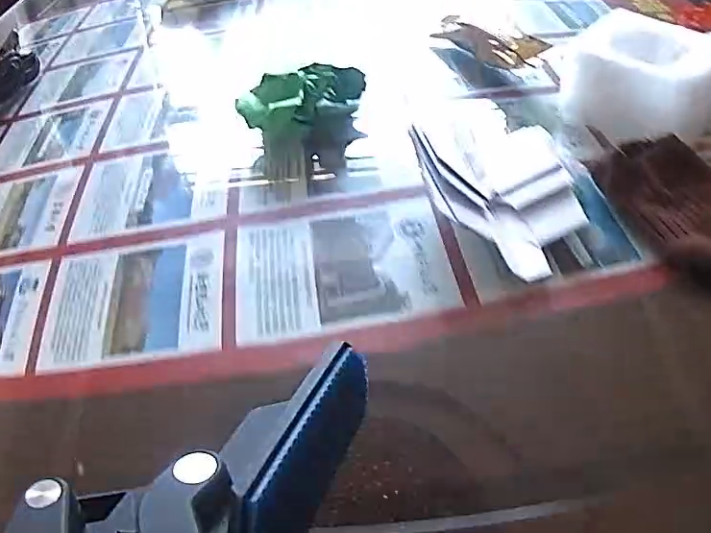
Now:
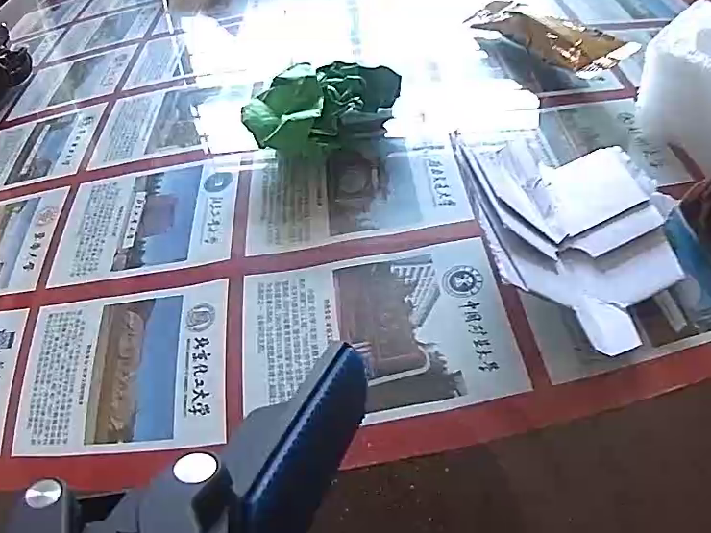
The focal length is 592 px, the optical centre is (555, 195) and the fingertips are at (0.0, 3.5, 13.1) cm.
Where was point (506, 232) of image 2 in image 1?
[448, 189]
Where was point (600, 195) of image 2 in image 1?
[522, 162]
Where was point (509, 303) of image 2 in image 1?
[448, 243]
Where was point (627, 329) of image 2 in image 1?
[541, 262]
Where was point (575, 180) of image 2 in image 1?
[501, 150]
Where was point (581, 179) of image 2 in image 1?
[507, 149]
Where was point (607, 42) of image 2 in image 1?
[539, 46]
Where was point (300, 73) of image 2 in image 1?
[283, 71]
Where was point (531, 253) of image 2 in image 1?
[466, 204]
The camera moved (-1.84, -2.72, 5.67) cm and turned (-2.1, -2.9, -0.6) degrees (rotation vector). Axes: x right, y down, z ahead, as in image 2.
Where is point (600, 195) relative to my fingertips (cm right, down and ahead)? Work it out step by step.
Match in image 1: (522, 162)
Lens distortion: small
Without the rotation = (522, 162) rotated by (2.1, 2.9, 0.6) degrees = (552, 140)
Disparity in y = 140 - 195 = -55 px
Pixels from centre = 140 - 195 = -55 px
Depth = (focal length · move down - pixels from centre · move ahead) / disparity = (592 · (-2.72) - (-55) · 5.67) / (-55) = (-1610.24 - (-311.85)) / (-55) = -1298.39 / (-55) = 23.6 cm
Right of the camera = (x - centre x) · depth / focal length = (600 - 555) · 23.6 / 592 = 1.8 cm
Down from the camera = (y - centre y) · depth / focal length = (195 - 195) · 23.6 / 592 = 0.0 cm
Offset = (right, down, depth) - fingertips = (1.8, 0.0, 23.6) - (0.0, 3.5, 13.1) = (1.8, -3.5, 10.5) cm
Would the fingertips close on that exact spot? no
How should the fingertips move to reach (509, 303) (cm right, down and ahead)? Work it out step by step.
Match in image 1: (448, 243)
Lens distortion: small
Without the rotation = (448, 243) rotated by (2.1, 2.9, 0.6) degrees = (479, 220)
Disparity in y = 220 - 303 = -83 px
Pixels from centre = 220 - 195 = 25 px
Depth = (focal length · move down - pixels from centre · move ahead) / disparity = (592 · (-2.72) - 25 · 5.67) / (-83) = (-1610.24 - 141.75) / (-83) = -1751.99 / (-83) = 21.1 cm
Right of the camera = (x - centre x) · depth / focal length = (509 - 555) · 21.1 / 592 = -1.6 cm
Down from the camera = (y - centre y) · depth / focal length = (303 - 195) · 21.1 / 592 = 3.8 cm
Offset = (right, down, depth) - fingertips = (-1.6, 3.8, 21.1) - (0.0, 3.5, 13.1) = (-1.6, 0.3, 8.0) cm
Would the fingertips close on that exact spot? no
